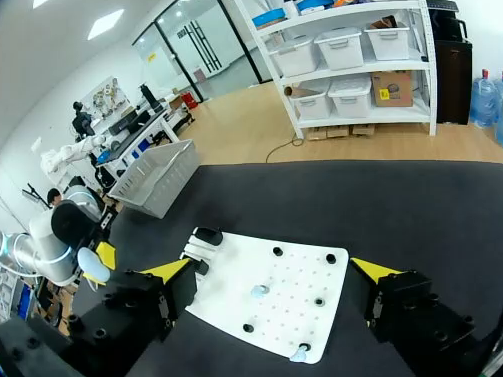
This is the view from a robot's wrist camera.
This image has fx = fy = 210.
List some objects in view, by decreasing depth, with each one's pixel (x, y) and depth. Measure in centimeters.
cardboard box: [318, 133], 177.3 cm
cardboard box: [336, 131], 167.8 cm
white storage bin: [319, 106], 156.2 cm
cardboard box: [366, 129], 154.7 cm
white storage bin: [351, 96], 135.4 cm
white metal shelf: [419, 112], 128.3 cm
cardboard box: [394, 88], 128.0 cm
white storage bin: [298, 56], 123.2 cm
white storage bin: [340, 48], 106.7 cm
white metal shelf: [414, 62], 97.9 cm
white storage bin: [387, 43], 97.8 cm
white plastic basket: [152, 183], 67.5 cm
white perforated board: [276, 297], 25.7 cm

